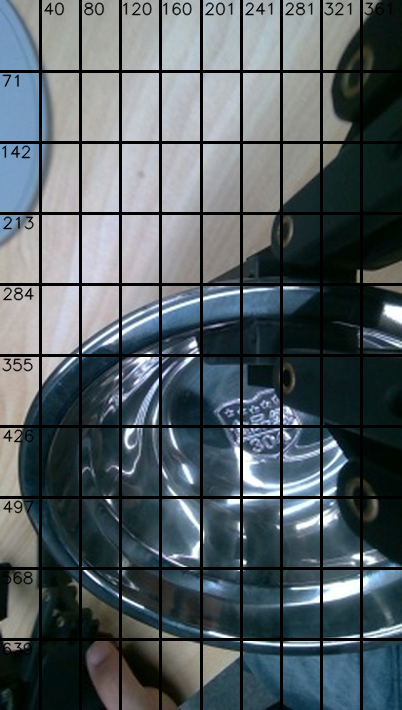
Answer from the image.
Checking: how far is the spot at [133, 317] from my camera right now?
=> The spot at [133, 317] is at a depth of 7.6 centimetres.
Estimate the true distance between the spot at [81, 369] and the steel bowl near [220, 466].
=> The spot at [81, 369] and the steel bowl near [220, 466] sit about 8.2 centimetres from each other.
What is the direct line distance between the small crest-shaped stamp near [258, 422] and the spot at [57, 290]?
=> Measured in 3D, the distance from the small crest-shaped stamp near [258, 422] to the spot at [57, 290] is 16.6 centimetres.
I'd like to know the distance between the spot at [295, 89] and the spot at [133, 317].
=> The distance of the spot at [295, 89] from the spot at [133, 317] is about 16.5 centimetres.
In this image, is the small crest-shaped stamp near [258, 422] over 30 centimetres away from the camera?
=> no
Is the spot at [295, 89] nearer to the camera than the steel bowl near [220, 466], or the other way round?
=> Depth-wise, of the steel bowl near [220, 466] and the spot at [295, 89], the nearer is the steel bowl near [220, 466].
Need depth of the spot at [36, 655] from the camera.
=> The estimated depth of the spot at [36, 655] from the camera is 21.9 centimetres.
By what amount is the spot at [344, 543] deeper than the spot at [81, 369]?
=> The difference in camera distance, the spot at [344, 543] minus the spot at [81, 369], is 5.8 centimetres.
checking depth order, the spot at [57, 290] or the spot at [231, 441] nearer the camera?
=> Between the spot at [57, 290] and the spot at [231, 441], the one more in the foreground is the spot at [231, 441].
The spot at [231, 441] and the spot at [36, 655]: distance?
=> The distance from the spot at [231, 441] to the spot at [36, 655] is 20.3 centimetres.
